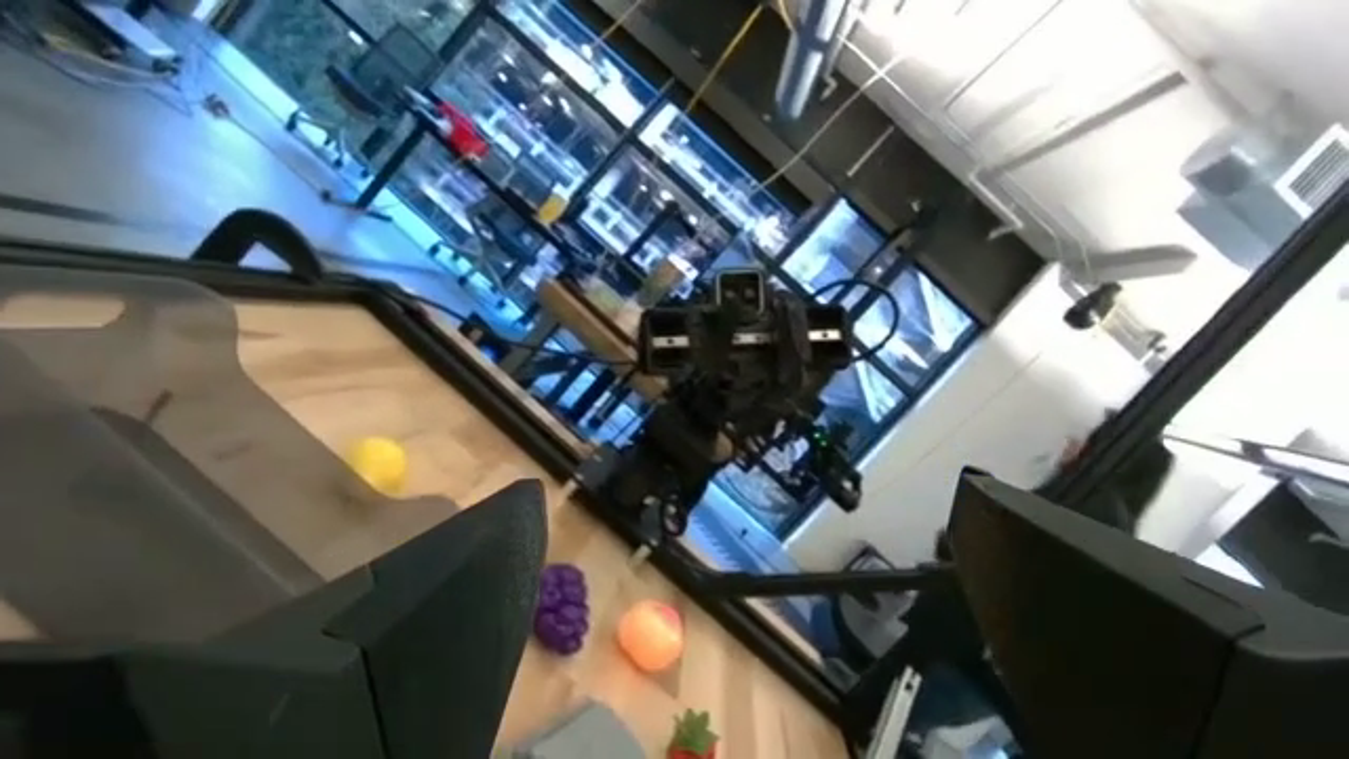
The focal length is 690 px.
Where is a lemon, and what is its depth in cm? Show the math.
Location: (376, 460)
Edges: (352, 449), (405, 475)
Apparent span = sqrt((405 - 352)^2 + (475 - 449)^2) = 59 px
Actual span: about 3.7 cm
Distance from the camera = focal length * actual span / apparent span = 690 * 3.7 / 59 = 43.3 cm
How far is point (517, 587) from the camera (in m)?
0.09
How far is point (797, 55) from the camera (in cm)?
407.8
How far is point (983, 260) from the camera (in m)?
4.52
